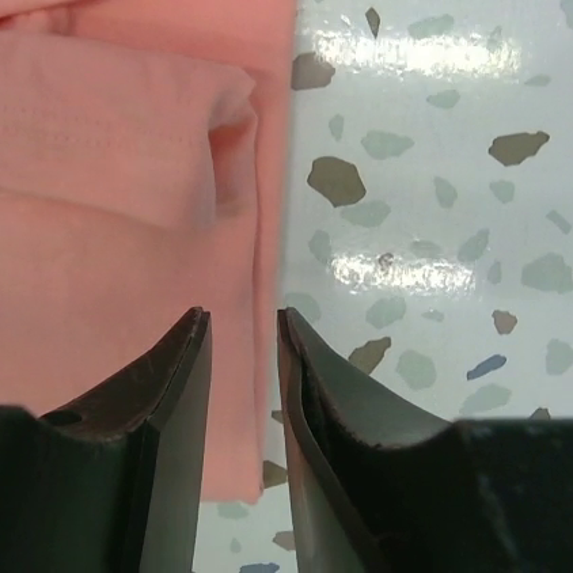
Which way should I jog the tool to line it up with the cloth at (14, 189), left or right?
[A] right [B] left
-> [B] left
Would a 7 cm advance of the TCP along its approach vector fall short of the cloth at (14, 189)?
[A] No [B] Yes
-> [A] No
